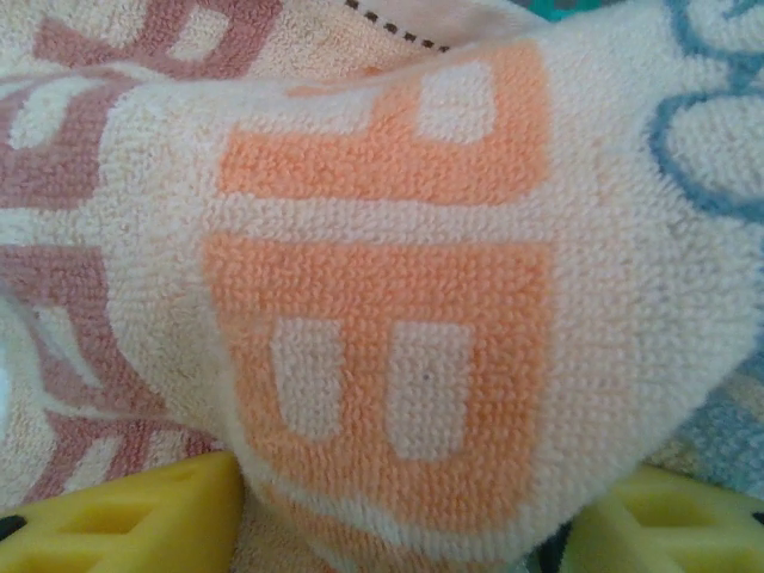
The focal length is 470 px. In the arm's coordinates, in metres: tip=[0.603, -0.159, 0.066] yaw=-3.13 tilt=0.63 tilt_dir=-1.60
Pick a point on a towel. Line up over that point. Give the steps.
Towel: pixel (418, 256)
Where the gripper would land: (382, 461)
Error right in the picture ≈ 0.005 m
Error up in the picture ≈ 0.032 m
Picture right, in the arm's axes = (cos(yaw), sin(yaw)) = (cos(-3.13), sin(-3.13)) = (-1.000, -0.012)
Picture up, in the arm's axes = (-sin(yaw), cos(yaw)) = (0.012, -1.000)
Move = error right × picture right + error up × picture up = 0.005 × (-1.000, -0.012) + 0.032 × (0.012, -1.000) = (-0.005, -0.032) m
Goal = tip + move = (0.603, -0.159) + (-0.005, -0.032) = (0.598, -0.191) m
Length of the move = √((-0.005)² + (-0.032)²) = 0.032 m
Lined up before moving (within 0.02 m)? 0.032 ≥ 0.02, so no
